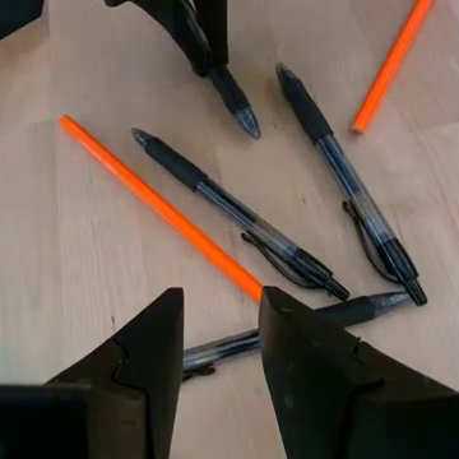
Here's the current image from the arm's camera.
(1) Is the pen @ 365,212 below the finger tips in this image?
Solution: No.
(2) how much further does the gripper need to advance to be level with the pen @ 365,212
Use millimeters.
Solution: I'd say 85 millimeters.
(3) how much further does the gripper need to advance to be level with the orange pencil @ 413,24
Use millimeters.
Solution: I'd say 148 millimeters.
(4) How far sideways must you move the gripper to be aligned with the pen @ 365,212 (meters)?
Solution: About 0.072 meters right.
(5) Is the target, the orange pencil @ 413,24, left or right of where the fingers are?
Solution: The answer is right.
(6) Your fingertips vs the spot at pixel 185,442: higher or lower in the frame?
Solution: The fingertips are higher in the frame.
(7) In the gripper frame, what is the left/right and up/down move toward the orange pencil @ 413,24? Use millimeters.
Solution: Go 111 millimeters right and 86 millimeters up.
